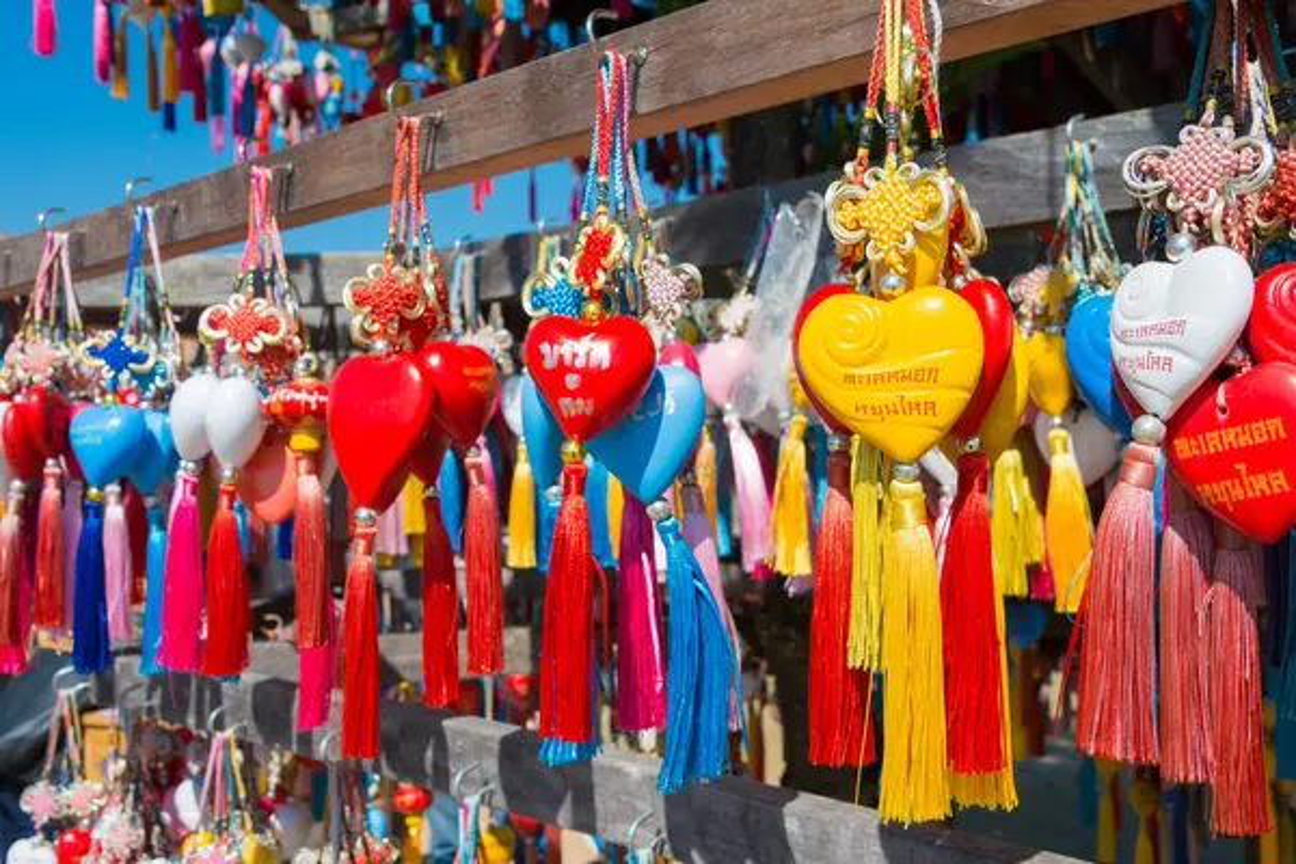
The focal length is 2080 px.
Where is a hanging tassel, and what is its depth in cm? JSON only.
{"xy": [912, 664], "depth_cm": 58.2}
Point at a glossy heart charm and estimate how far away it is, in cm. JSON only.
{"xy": [893, 366], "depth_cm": 57.2}
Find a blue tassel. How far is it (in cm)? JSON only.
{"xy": [89, 595], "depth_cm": 89.7}
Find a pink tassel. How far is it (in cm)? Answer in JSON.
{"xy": [638, 627], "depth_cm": 66.9}
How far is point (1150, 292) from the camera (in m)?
0.548
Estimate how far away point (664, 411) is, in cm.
65.1
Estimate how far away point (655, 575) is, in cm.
67.7
